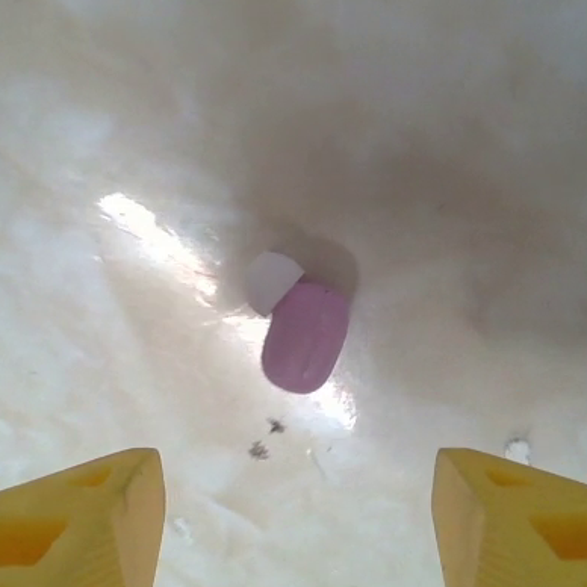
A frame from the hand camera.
What's the distance from the claw tips to the pink disc seen at [310, 318]? No need to be exact.
Answer:
3 cm
